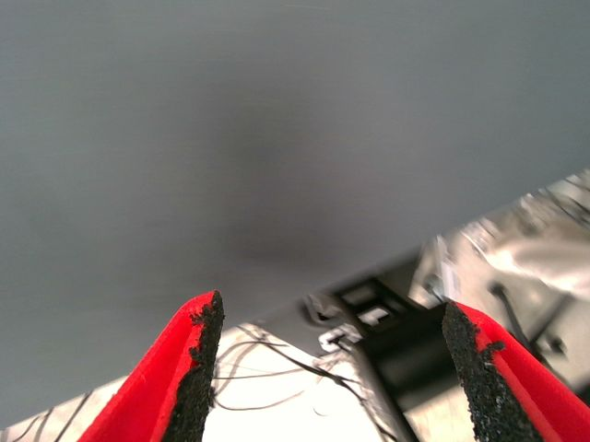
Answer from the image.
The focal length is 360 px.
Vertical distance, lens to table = 184 millimetres
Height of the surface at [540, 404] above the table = 148 millimetres
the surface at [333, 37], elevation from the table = 0 millimetres
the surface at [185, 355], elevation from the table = 123 millimetres
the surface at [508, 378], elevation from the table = 142 millimetres
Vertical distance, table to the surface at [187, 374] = 128 millimetres
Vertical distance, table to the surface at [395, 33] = 0 millimetres
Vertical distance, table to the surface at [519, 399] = 146 millimetres
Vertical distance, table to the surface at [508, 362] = 138 millimetres
